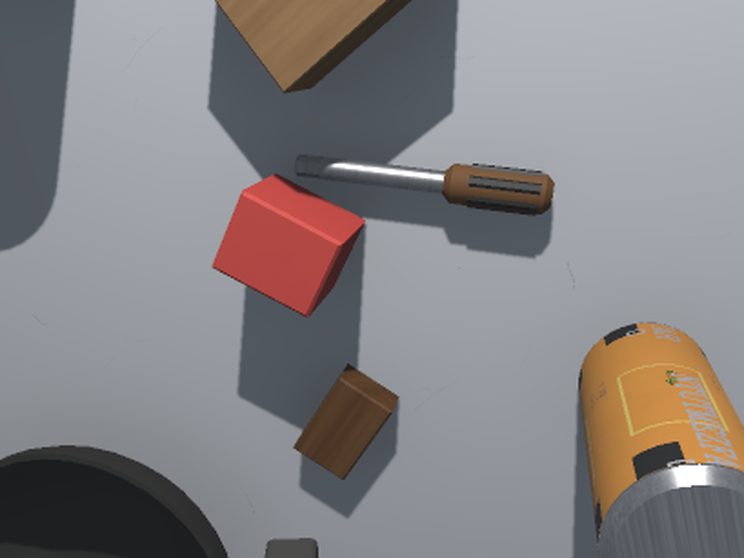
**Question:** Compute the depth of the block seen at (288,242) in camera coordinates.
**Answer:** Roughly 30.8cm.

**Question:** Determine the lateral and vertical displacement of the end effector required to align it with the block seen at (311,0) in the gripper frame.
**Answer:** Left: 4.2cm and up: 8.8cm.

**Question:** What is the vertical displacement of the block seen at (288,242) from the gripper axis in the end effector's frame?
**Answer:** Up: 0.5cm.

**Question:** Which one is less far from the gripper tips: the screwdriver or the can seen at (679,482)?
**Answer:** The can.

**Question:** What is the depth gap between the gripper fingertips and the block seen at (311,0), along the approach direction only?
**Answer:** Roughly 21.1cm.

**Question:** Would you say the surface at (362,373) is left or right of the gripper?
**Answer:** Left.

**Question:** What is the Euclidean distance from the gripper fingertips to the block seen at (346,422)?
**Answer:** Roughly 25.2cm.

